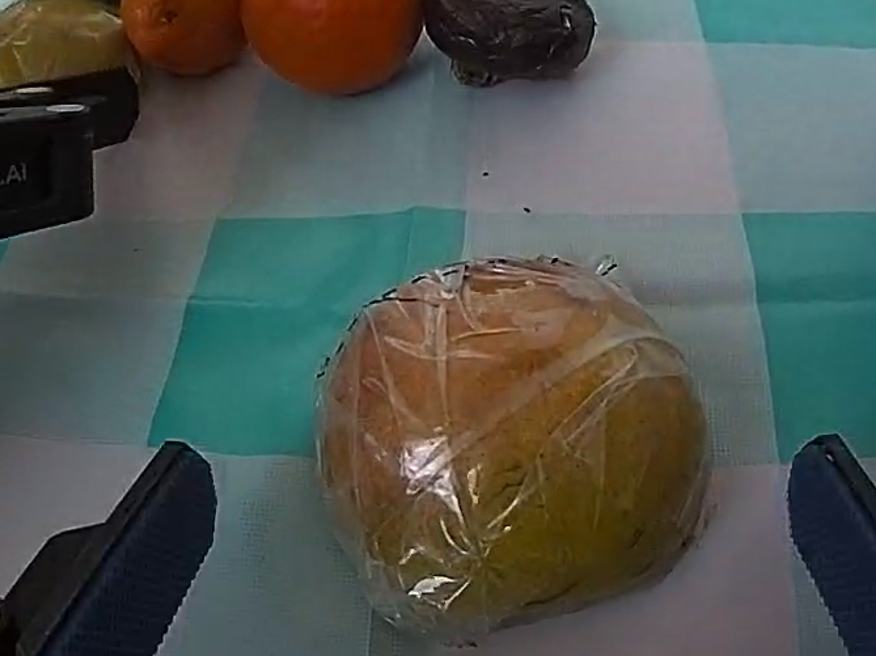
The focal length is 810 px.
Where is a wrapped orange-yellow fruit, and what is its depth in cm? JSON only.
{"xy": [515, 483], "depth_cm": 10.1}
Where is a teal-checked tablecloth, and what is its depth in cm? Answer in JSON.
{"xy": [305, 300], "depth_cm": 15.6}
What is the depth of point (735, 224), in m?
0.162
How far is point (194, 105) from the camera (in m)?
0.195
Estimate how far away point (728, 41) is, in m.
0.199
